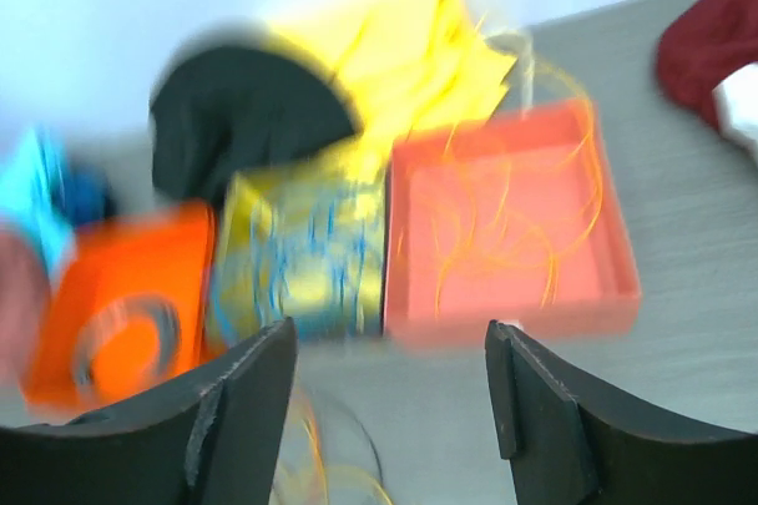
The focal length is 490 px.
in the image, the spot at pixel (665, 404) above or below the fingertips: below
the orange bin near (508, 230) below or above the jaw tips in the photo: above
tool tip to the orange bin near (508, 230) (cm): 33.0
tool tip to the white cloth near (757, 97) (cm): 37.9
